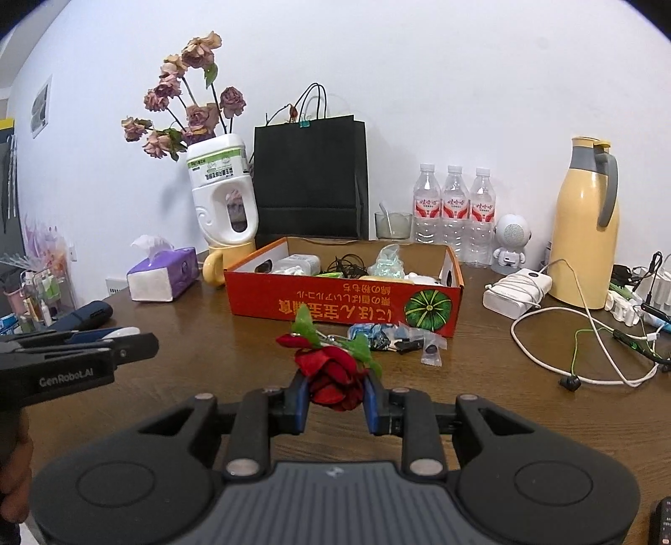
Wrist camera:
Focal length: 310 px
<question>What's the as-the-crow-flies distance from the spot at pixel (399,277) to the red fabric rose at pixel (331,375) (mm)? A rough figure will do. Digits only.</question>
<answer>414</answer>
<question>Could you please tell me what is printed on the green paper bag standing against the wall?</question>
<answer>The bag is black, with no visible print.</answer>
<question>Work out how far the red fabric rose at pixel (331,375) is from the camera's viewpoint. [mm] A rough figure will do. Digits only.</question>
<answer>126</answer>
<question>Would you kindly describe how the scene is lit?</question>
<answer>Brightly and fairly evenly lit.</answer>
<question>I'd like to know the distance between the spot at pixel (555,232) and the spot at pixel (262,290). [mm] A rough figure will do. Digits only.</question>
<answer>546</answer>
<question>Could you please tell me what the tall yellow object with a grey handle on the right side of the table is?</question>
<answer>It appears to be an insulated jug or thermos pitcher.</answer>
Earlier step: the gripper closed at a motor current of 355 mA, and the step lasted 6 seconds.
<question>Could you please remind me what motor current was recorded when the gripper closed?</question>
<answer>355 mA</answer>
